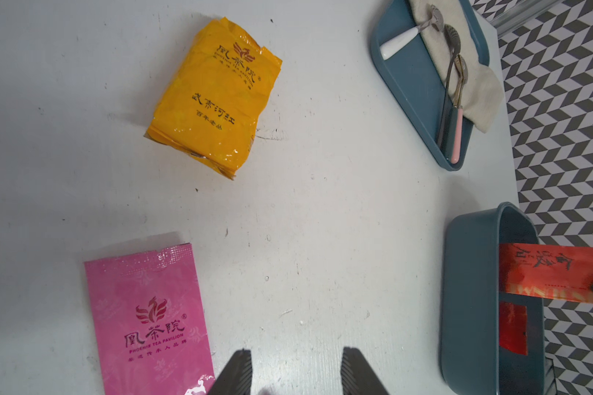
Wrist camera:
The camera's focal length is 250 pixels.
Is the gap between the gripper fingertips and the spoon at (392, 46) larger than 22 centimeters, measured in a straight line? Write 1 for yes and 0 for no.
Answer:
1
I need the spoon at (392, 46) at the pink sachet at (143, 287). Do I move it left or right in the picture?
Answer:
Left.
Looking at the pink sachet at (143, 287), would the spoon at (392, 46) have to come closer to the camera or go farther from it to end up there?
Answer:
Closer.
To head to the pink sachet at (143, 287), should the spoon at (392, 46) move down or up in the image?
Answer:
Down.
